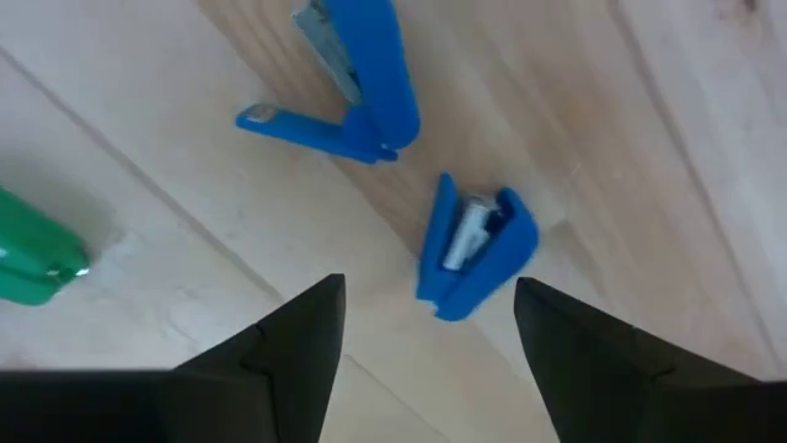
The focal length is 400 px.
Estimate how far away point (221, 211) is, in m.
0.118
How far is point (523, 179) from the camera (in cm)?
11.2
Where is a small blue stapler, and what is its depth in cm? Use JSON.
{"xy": [482, 234], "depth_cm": 11.3}
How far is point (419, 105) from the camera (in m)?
0.103
